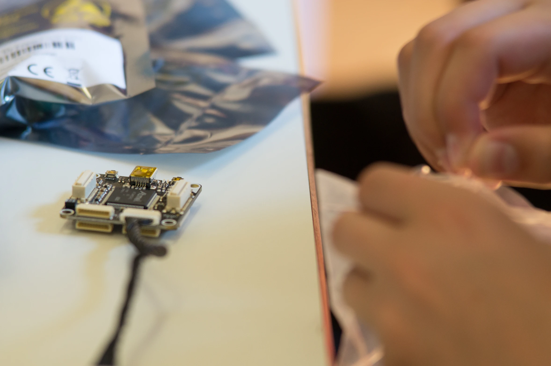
Operator: What distance separates the black cable at pixel (137,261) from the square black chip at pixel (132,197) (inches)? Roughly is fine.
Robot: Just about 1 inch.
